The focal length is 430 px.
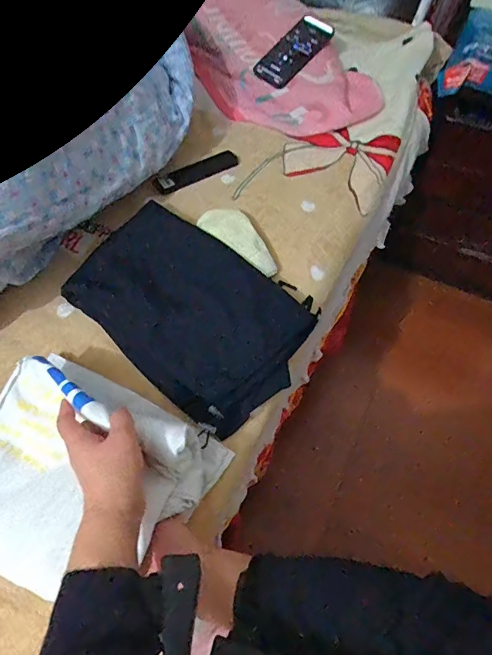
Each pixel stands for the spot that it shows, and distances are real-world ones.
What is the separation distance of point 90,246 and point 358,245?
0.445m

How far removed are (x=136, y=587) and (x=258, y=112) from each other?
80.5 cm

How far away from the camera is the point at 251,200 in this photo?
2.313ft

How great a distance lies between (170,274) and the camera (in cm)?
58.5

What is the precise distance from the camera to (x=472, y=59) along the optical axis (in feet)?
2.510

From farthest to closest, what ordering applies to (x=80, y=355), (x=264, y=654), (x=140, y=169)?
(x=140, y=169) → (x=80, y=355) → (x=264, y=654)

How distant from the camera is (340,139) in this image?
2.555 feet

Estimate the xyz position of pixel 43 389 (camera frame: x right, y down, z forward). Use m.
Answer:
(-0.226, 0.069, 0.483)

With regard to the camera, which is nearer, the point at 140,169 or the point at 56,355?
the point at 56,355

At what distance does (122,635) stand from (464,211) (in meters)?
1.083

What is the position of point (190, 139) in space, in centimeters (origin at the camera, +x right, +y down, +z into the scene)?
(-10.1, -34.5, 79.4)

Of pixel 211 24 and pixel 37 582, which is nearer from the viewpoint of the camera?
pixel 37 582

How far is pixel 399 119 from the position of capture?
766mm

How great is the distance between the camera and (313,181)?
73.6 cm

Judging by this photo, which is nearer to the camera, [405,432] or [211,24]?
[211,24]

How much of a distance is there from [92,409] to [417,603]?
0.339m

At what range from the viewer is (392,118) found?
76.7 centimetres

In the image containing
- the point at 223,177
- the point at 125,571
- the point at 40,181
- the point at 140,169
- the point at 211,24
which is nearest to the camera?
the point at 125,571

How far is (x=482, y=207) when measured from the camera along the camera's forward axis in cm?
101.3

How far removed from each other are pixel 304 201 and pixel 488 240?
643mm

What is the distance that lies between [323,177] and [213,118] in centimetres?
25.3

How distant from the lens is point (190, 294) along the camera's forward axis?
575mm

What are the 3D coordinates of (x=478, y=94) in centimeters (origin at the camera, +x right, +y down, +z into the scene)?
(46.6, -46.8, 86.7)
